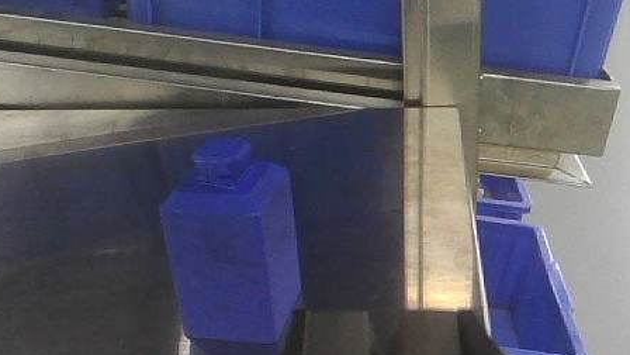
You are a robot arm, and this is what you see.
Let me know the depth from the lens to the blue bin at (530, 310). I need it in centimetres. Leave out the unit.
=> 115.9
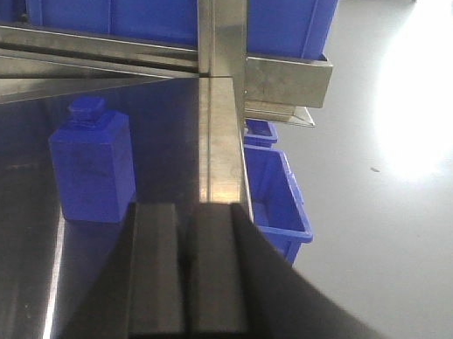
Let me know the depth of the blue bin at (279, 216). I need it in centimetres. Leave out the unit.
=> 112.3
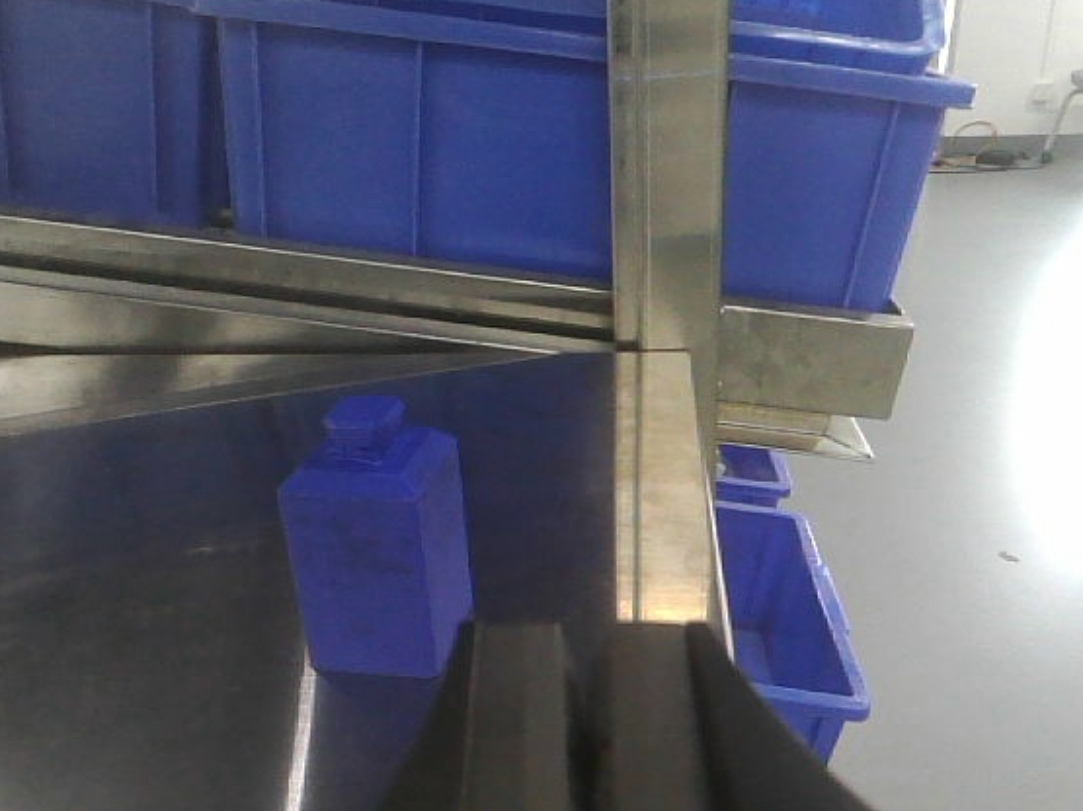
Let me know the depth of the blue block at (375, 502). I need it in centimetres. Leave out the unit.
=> 29.4
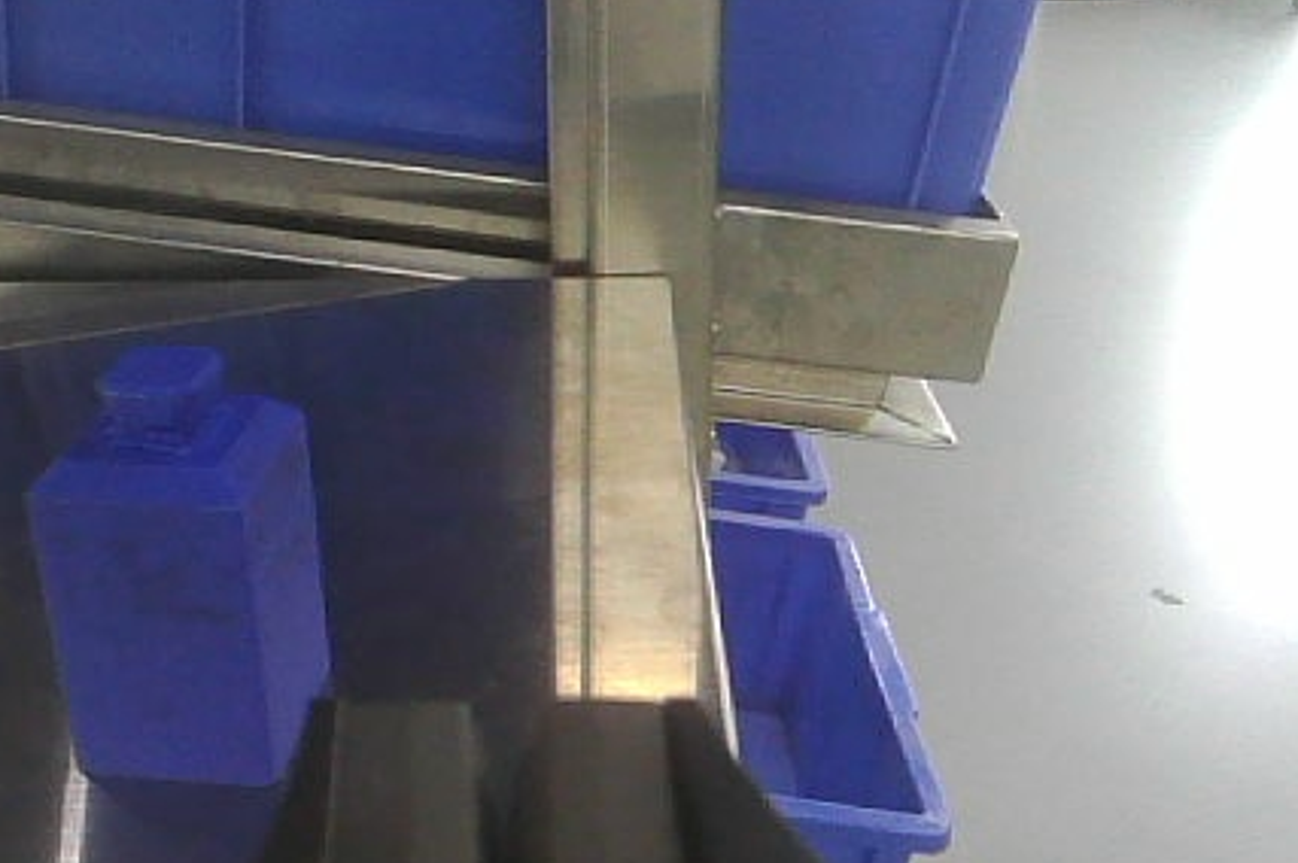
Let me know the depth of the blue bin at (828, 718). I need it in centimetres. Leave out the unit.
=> 116.4
